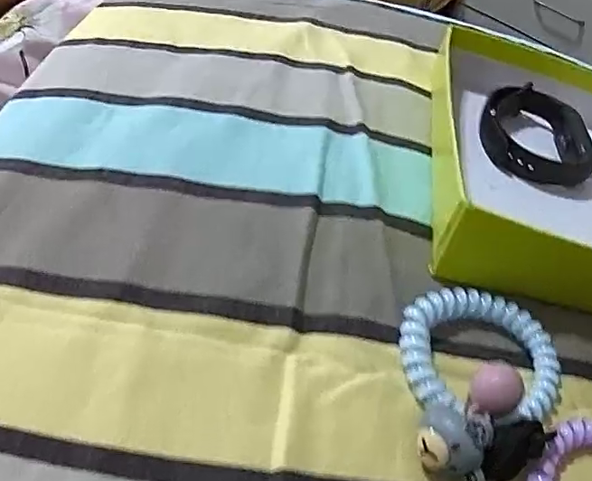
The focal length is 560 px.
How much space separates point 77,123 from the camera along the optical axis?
0.223 m

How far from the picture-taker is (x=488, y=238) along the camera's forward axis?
16.8cm

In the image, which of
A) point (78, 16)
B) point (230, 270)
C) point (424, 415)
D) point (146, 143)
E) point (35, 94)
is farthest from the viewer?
point (78, 16)

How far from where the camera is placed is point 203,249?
0.182 m

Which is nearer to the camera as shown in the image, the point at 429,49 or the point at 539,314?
the point at 539,314

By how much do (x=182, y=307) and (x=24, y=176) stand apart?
0.093m

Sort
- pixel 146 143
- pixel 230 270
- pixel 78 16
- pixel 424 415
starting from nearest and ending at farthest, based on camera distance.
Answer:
pixel 424 415, pixel 230 270, pixel 146 143, pixel 78 16

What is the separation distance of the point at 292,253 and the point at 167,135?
3.15 inches

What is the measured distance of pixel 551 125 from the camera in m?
0.263

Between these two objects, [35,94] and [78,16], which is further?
[78,16]

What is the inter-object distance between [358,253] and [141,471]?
10.0cm

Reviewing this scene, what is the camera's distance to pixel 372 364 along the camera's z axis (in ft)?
0.521

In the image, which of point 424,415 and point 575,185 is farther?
point 575,185

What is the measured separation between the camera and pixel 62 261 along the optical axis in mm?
173

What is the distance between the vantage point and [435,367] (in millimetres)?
153

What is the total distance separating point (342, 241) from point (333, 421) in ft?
0.220

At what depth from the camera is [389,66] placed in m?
0.283

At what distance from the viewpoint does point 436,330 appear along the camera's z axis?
0.562ft

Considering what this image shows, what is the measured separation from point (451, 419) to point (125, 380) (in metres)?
0.090

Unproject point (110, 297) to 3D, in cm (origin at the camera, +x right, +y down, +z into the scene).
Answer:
(-5.8, 1.5, 16.6)

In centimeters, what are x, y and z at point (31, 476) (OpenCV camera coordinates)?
(-7.3, 5.5, 12.6)

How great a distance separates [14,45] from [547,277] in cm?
41.9

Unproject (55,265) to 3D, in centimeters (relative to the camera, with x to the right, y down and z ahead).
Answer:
(-8.0, 0.4, 17.2)
